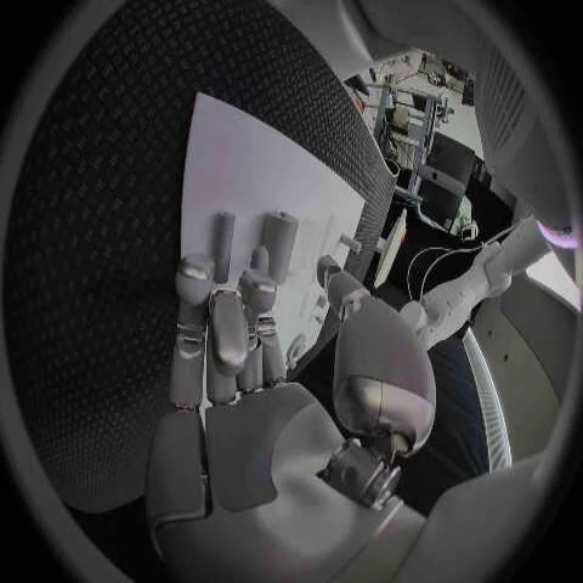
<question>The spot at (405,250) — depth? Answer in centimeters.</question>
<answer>Approximately 211.3 cm.</answer>
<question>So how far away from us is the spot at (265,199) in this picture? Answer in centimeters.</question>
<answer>Approximately 15.1 cm.</answer>
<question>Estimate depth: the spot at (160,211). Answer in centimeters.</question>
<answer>Approximately 9.2 cm.</answer>
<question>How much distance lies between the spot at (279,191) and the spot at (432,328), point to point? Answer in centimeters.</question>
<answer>Approximately 45.2 cm.</answer>
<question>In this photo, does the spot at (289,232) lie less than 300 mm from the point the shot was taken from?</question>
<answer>Yes.</answer>
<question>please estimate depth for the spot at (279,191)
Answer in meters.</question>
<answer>Approximately 0.160 m.</answer>
